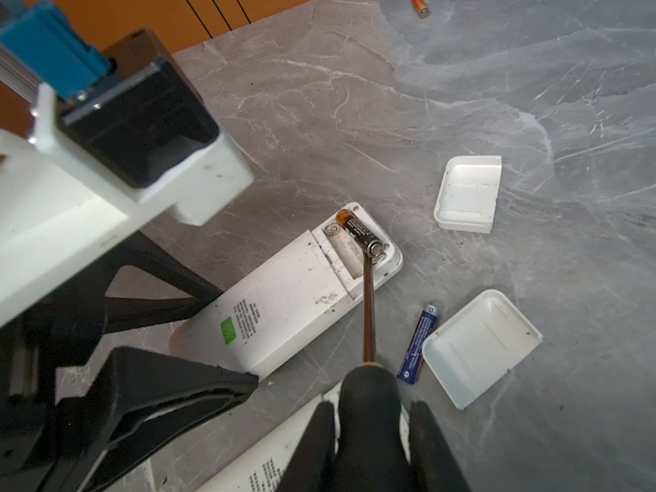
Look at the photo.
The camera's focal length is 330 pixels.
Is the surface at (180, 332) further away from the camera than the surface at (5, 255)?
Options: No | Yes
Yes
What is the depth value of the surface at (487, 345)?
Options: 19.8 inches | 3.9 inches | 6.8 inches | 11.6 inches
6.8 inches
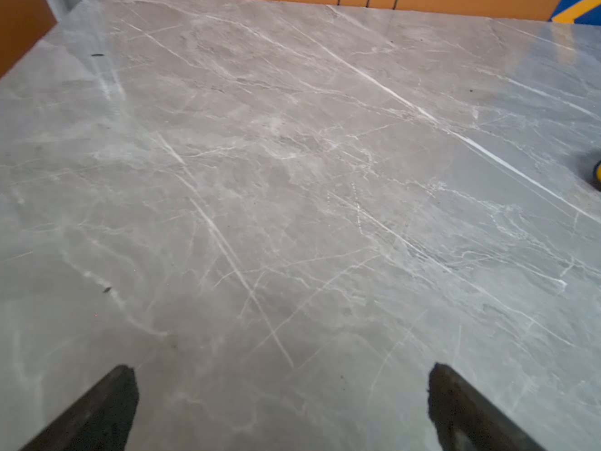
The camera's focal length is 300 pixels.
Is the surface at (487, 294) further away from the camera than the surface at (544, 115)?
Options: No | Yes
No
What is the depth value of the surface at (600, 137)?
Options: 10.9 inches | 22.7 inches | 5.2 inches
10.9 inches
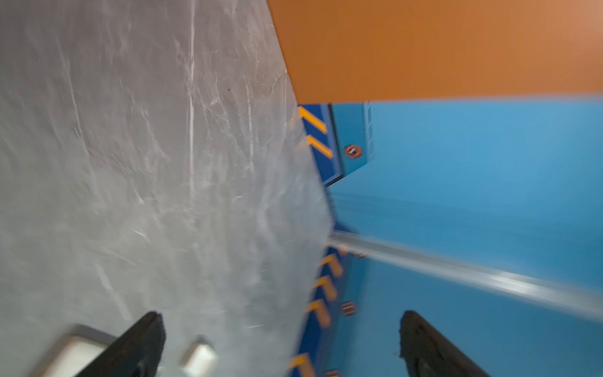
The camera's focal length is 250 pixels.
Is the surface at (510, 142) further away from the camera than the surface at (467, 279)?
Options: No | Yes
No
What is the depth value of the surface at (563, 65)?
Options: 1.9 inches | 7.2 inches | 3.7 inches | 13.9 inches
13.9 inches
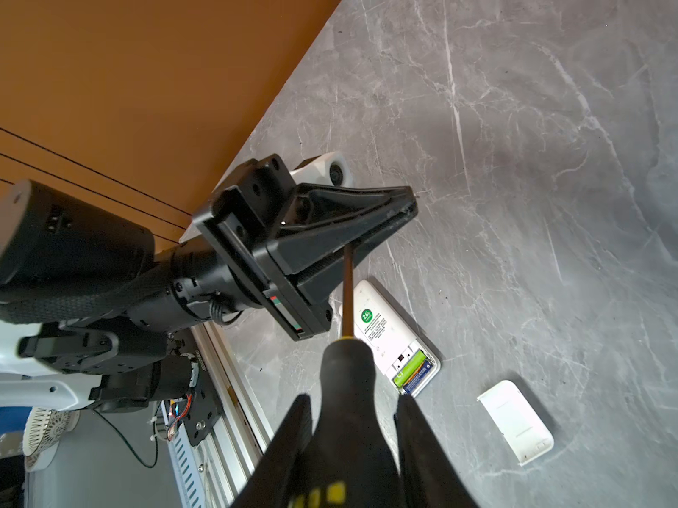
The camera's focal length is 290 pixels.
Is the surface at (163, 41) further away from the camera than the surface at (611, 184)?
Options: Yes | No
Yes
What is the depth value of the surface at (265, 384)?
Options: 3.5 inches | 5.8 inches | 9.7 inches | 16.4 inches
16.4 inches
